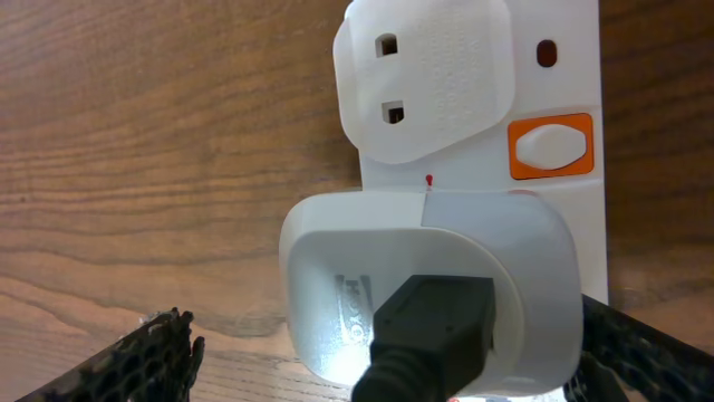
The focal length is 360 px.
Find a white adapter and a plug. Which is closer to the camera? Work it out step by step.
White adapter: pixel (470, 73), depth ≈ 9.2 cm
Plug: pixel (435, 318), depth ≈ 5.6 cm
Comparison: 5.6 < 9.2
Answer: plug
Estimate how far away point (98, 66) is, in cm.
18.4
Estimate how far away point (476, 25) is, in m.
0.090
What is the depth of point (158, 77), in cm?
17.1
